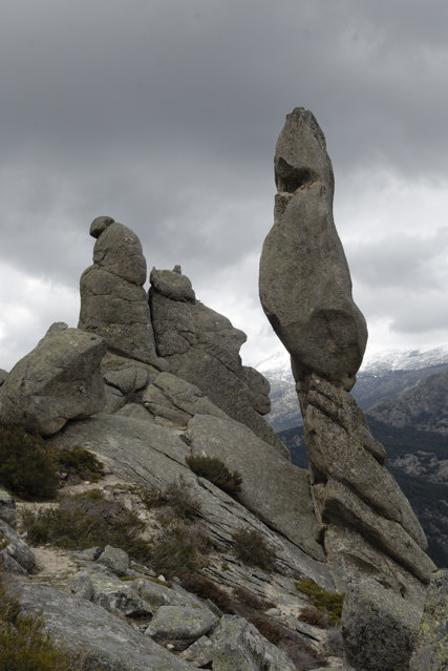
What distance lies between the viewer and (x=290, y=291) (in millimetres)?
27716

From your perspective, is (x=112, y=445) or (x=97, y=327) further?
(x=97, y=327)

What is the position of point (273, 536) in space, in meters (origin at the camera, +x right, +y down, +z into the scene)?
(2.31, 9.38, 23.00)

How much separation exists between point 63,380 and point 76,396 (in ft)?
3.70

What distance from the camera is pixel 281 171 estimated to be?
30481 millimetres

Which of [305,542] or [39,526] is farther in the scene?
[305,542]

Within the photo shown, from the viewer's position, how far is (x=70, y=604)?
7.41m

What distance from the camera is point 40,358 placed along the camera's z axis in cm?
2296

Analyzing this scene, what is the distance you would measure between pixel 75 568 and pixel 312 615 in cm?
833

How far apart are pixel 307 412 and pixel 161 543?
1468 cm

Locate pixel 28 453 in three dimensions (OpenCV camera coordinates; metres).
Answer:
(-7.27, 4.38, 18.48)

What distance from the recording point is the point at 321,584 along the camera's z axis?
68.8 feet

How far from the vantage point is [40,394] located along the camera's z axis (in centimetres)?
2202

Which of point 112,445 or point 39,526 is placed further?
point 112,445

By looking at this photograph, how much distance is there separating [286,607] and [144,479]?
8.69m

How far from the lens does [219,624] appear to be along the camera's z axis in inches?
366

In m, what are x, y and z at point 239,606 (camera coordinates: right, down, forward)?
(0.45, 7.68, 13.91)

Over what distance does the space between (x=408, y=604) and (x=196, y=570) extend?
6303mm

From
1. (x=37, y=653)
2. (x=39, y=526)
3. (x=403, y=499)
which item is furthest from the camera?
(x=403, y=499)

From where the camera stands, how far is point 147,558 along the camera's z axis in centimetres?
1408

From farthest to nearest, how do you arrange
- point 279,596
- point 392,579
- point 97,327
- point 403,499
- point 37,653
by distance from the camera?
point 97,327, point 403,499, point 392,579, point 279,596, point 37,653

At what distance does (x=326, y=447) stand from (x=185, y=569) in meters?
13.6

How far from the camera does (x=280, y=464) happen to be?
96.6ft
